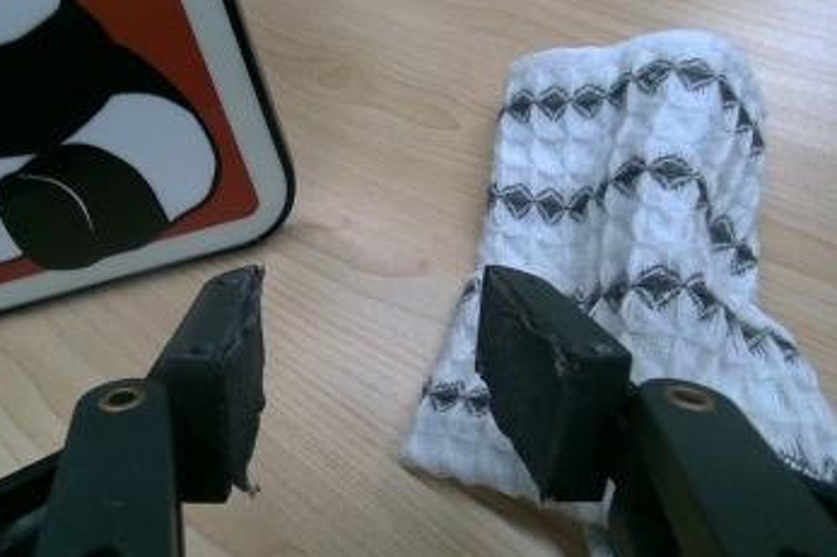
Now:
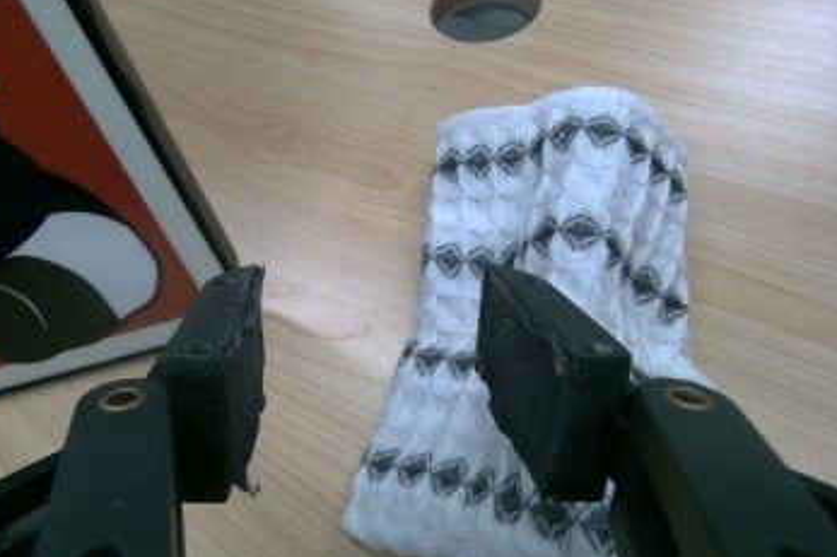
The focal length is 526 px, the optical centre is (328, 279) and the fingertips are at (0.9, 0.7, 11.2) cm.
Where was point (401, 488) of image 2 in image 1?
[470, 417]
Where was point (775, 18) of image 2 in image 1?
out of view
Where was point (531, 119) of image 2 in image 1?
[613, 61]
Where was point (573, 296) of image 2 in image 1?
[663, 233]
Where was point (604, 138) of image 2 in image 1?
[696, 81]
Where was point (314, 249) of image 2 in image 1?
[368, 185]
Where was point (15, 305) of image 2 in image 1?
[64, 201]
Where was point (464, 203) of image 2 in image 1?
[534, 144]
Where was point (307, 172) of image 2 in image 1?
[361, 108]
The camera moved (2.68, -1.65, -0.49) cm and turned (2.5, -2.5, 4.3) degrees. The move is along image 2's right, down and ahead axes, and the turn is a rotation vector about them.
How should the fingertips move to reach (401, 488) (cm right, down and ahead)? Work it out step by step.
Same point in image 1: (470, 417)
Lens distortion: small
With the camera's turn undone = (470, 417) rotated by (-2.5, 2.5, -4.3) degrees = (508, 432)
Disparity in x = 508 − 401 = 107 px
Pixels from centre = 508 − 328 = 180 px
Depth = (focal length × move right − pixels from centre × move ahead) ÷ disparity = (526 × 2.68 − 180 × (-0.49)) ÷ 107 = (1409.68 − (-88.2)) ÷ 107 = 1497.88 ÷ 107 = 14.0 cm
Right of the camera = (x − centre x) × depth ÷ focal length = (401 − 328) × 14.0 ÷ 526 = 1.9 cm
Down from the camera = (y − centre y) × depth ÷ focal length = (488 − 279) × 14.0 ÷ 526 = 5.6 cm
Offset = (right, down, depth) − fingertips = (1.9, 5.6, 14.0) − (0.9, 0.7, 11.2) = (1.0, 4.9, 2.8) cm
Is that point where the fingertips would close? no
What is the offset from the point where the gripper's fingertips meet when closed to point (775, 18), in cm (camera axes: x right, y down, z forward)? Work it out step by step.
Same point in image 1: out of view, so can't triangulate
Estimated depth ≈ 19.9 cm
Right of the camera ≈ 17.0 cm
Down from the camera ≈ -10.0 cm
Offset = (right, down, depth) − fingertips = (17.0, -10.0, 19.9) − (0.9, 0.7, 11.2) = (16.1, -10.7, 8.7) cm
Is that point where the fingertips would close? no
